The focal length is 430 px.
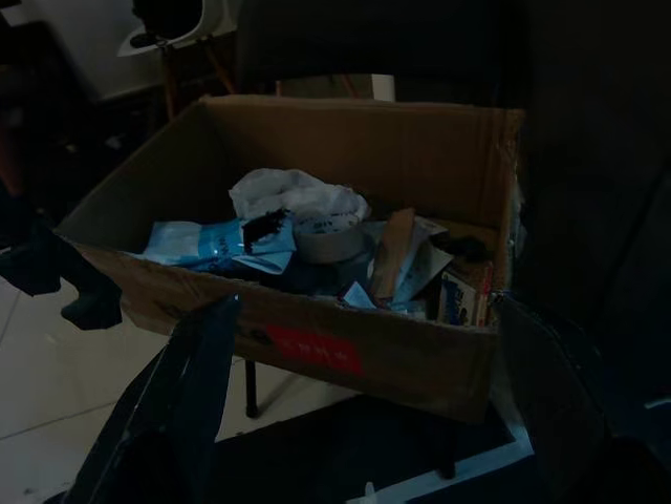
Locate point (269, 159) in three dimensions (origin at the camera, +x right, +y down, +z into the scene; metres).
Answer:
(-0.107, -0.141, 0.688)

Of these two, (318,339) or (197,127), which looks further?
(197,127)

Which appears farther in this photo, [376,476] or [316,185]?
[376,476]

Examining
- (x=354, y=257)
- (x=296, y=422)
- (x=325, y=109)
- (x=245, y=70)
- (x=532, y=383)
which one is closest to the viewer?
(x=532, y=383)

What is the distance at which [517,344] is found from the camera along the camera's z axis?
0.095 m

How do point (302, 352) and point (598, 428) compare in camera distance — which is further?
point (302, 352)

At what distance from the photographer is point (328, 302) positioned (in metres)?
0.355

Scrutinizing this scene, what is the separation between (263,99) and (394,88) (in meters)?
0.343

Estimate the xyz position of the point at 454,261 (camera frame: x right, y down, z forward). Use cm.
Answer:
(16.3, 2.3, 57.9)

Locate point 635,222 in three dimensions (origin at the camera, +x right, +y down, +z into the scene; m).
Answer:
(0.373, -0.029, 0.520)

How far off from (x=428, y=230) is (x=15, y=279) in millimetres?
463

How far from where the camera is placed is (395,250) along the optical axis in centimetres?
52.7

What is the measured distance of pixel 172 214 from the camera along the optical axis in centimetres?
63.5

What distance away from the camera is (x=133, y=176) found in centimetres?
56.6

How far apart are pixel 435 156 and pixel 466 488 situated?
605 mm

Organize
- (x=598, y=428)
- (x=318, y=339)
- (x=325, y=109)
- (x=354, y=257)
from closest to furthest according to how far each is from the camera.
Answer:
1. (x=598, y=428)
2. (x=318, y=339)
3. (x=354, y=257)
4. (x=325, y=109)

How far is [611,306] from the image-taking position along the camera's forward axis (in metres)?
0.605

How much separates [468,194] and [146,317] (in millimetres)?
474

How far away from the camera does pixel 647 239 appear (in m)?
0.510

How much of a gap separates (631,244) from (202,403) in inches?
24.01

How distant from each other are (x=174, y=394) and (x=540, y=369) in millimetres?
70

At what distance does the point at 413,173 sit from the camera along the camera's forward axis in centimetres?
61.1

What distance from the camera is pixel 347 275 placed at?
1.590 feet
